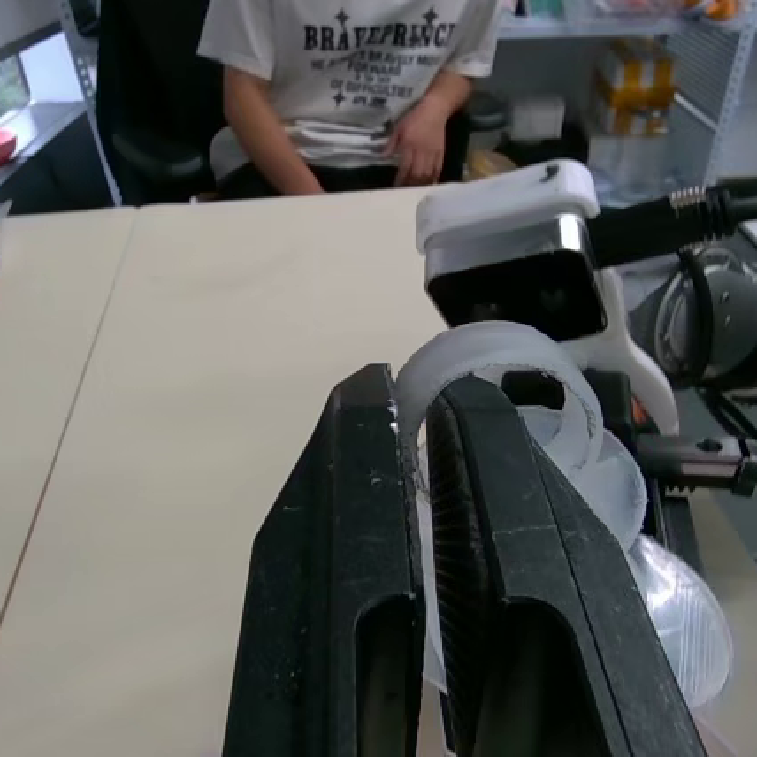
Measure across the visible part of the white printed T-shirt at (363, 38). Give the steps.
Actual size ≈ 47.6 cm
Endpoints: (202, 38), (496, 38)
Size in pixels = 496 - 202 = 294 px
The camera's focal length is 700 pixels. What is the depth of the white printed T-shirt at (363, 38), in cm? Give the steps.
Depth = focal length × actual size / size in pixels = 700 × 47.6 / 294 = 113.3 cm
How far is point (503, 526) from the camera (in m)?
0.07
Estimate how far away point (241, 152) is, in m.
1.12
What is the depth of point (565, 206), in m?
0.17
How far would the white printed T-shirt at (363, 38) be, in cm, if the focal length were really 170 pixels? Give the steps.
Depth = focal length × actual size / size in pixels = 170 × 47.6 / 294 = 27.5 cm
